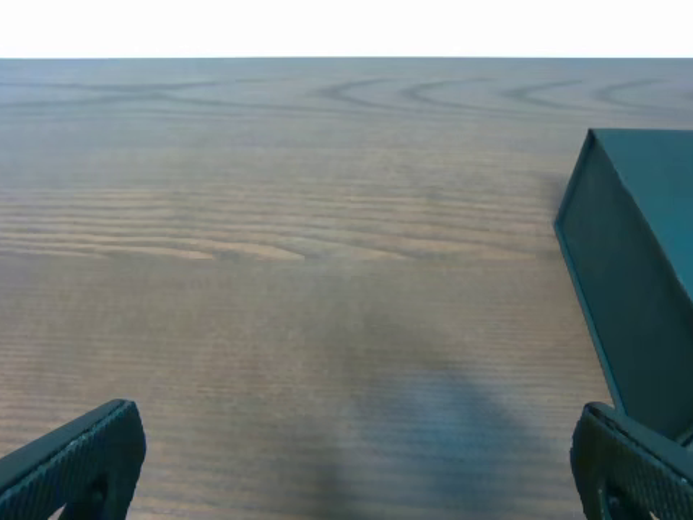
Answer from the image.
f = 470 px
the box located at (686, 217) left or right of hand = right
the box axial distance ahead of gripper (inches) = 5.5
